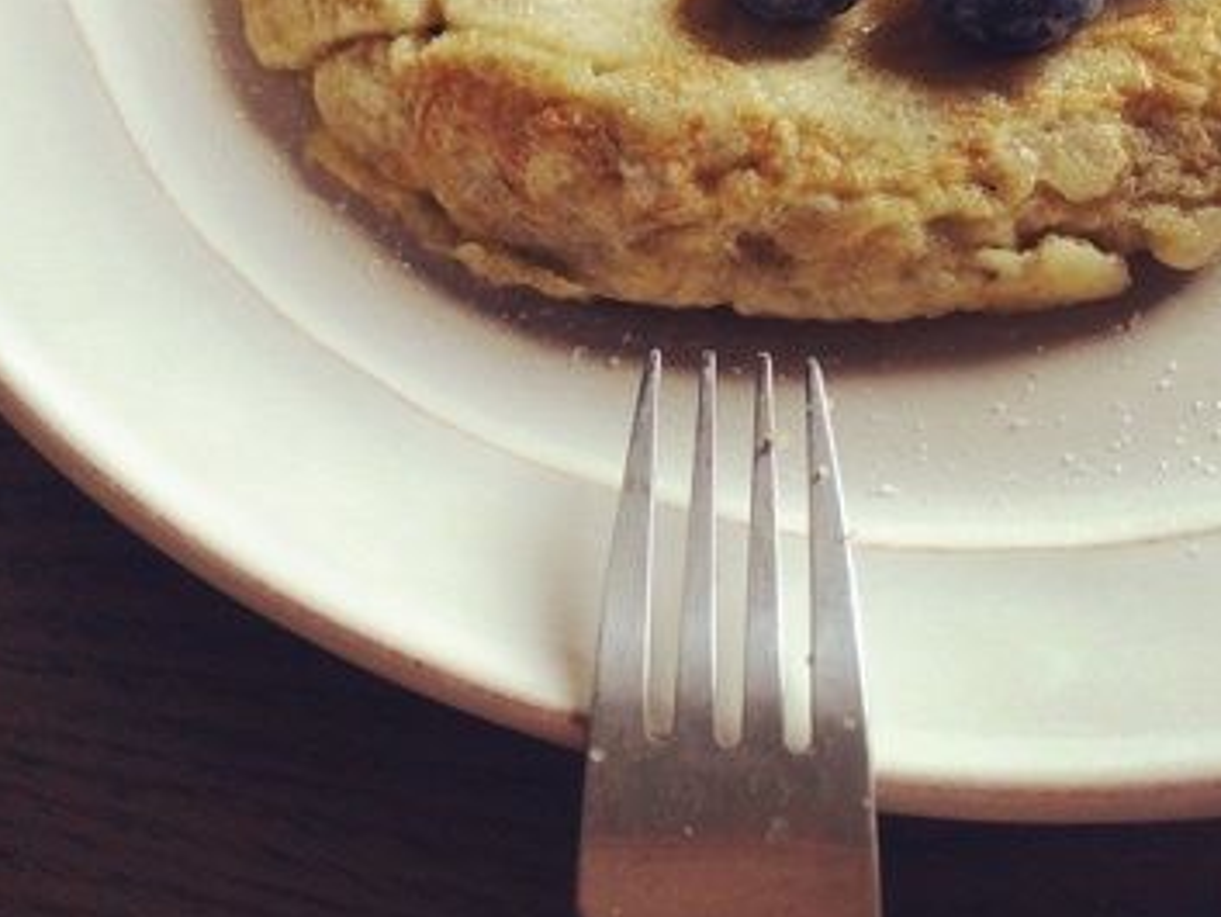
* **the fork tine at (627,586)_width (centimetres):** 0.3
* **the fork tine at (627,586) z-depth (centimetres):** 28.8
